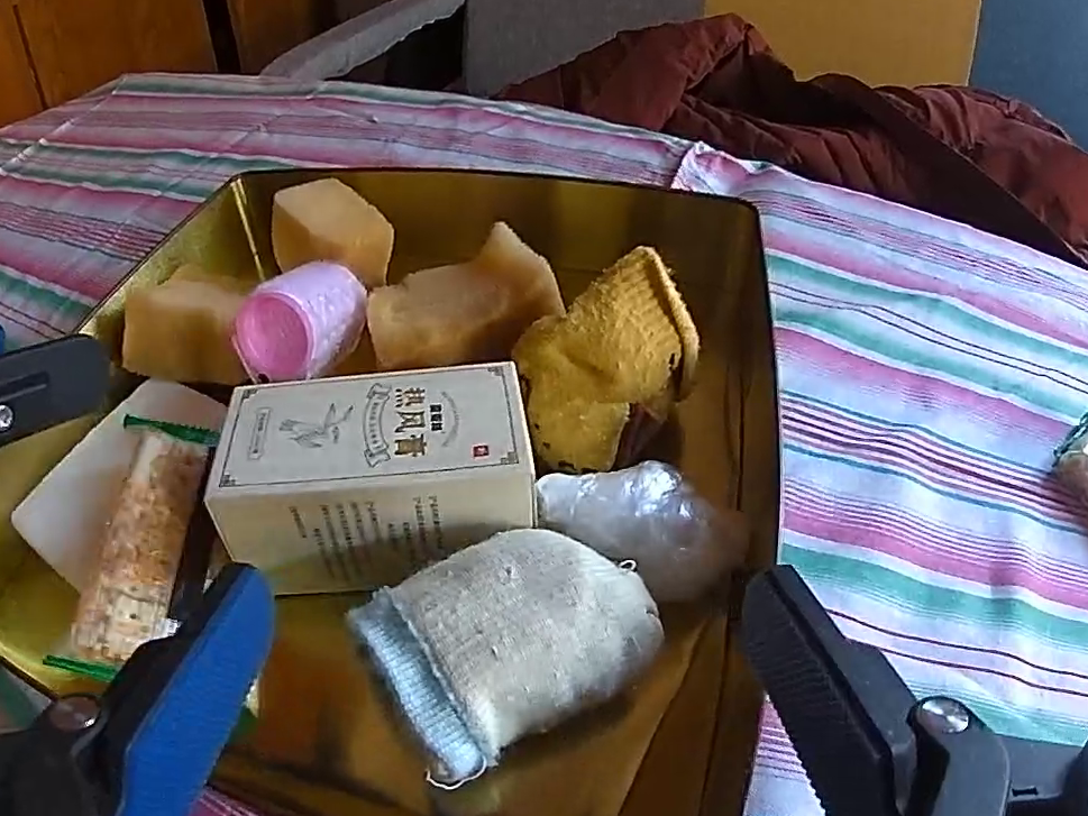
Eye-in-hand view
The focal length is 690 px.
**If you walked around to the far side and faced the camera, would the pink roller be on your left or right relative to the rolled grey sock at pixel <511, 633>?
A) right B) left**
A

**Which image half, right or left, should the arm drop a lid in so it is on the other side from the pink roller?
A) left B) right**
B

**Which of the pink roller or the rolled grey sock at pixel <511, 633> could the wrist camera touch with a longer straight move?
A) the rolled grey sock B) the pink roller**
B

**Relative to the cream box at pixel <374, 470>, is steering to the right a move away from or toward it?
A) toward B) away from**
B

